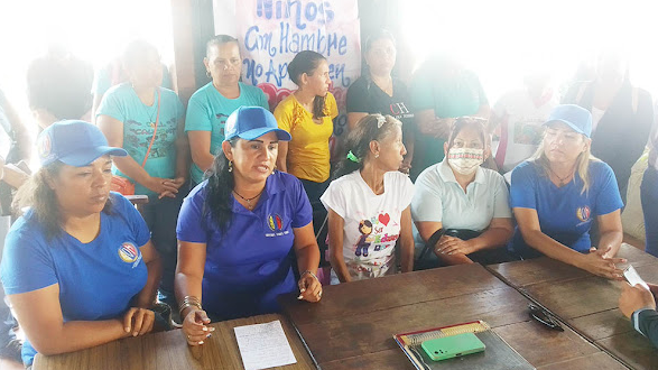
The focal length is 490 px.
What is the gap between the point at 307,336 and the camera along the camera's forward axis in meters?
1.58

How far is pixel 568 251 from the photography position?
7.19ft

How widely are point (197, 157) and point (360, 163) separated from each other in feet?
3.16

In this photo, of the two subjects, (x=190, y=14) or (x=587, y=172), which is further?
(x=190, y=14)

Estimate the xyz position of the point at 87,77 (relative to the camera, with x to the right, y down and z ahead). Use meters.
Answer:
(-1.51, -0.67, 3.09)

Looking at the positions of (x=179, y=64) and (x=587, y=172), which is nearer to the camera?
(x=587, y=172)

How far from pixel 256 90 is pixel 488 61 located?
2776mm

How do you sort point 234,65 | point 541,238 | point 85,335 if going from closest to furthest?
point 85,335
point 541,238
point 234,65

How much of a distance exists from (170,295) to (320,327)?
1468 mm

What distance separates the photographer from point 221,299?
214cm

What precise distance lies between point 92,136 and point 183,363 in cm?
85

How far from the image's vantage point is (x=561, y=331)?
164 centimetres

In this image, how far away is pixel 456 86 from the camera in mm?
3436

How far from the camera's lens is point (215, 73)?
9.38 ft

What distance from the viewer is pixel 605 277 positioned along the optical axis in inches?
80.5

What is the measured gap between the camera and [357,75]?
11.4ft

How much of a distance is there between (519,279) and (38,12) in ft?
10.8

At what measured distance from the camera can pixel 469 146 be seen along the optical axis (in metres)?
2.67

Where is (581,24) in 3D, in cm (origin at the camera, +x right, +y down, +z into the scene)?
(252, -161, 487)

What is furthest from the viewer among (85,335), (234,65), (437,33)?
(437,33)

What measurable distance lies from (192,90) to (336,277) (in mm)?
1513

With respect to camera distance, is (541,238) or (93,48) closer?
(541,238)

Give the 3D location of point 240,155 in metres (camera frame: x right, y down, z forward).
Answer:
(-0.37, -0.12, 2.02)
